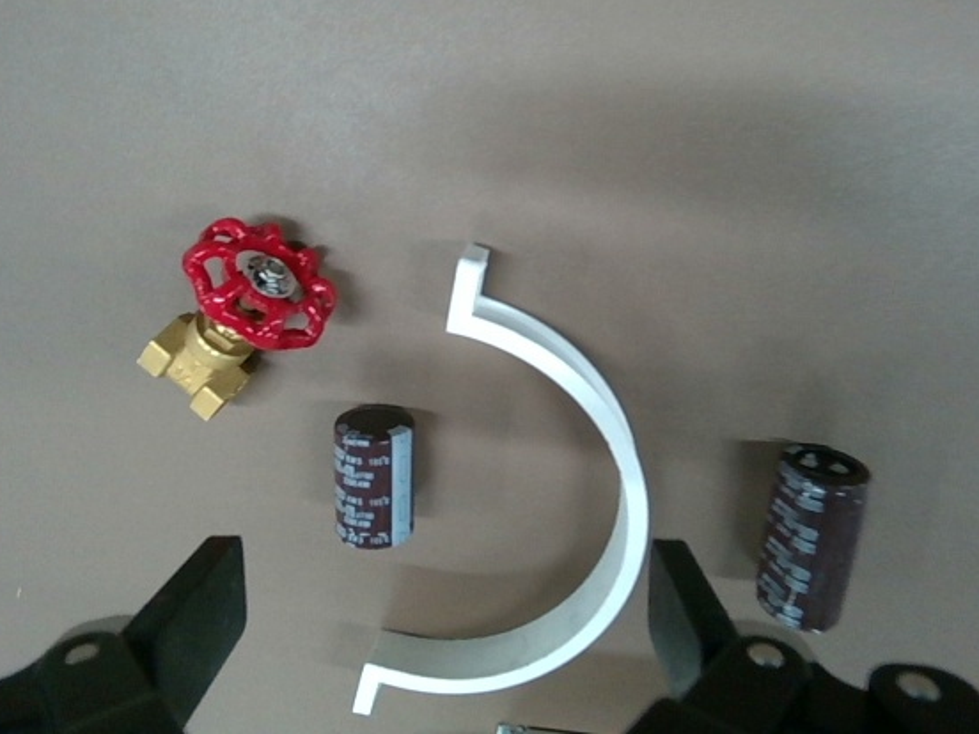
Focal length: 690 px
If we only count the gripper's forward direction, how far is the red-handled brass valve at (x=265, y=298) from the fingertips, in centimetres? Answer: Along the gripper's pointing direction, the red-handled brass valve at (x=265, y=298) lies ahead of the fingertips by 5.9 cm.
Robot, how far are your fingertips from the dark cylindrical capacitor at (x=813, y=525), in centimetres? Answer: The separation between the fingertips and the dark cylindrical capacitor at (x=813, y=525) measures 14.3 cm.
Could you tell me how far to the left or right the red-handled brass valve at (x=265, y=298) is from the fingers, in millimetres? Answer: To line the gripper up with the red-handled brass valve at (x=265, y=298), it needs to move 61 mm left.
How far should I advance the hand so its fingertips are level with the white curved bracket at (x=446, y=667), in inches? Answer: The approach-axis offset between the TCP and the white curved bracket at (x=446, y=667) is 4.3 in.
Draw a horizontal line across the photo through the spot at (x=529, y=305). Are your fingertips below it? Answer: Yes.
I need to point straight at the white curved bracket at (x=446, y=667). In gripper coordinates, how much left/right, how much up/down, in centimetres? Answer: To line the gripper up with the white curved bracket at (x=446, y=667) in its own frame, it should move 0.8 cm left and 9.2 cm down.
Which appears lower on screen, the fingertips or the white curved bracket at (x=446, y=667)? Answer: The white curved bracket at (x=446, y=667) is lower in the picture.
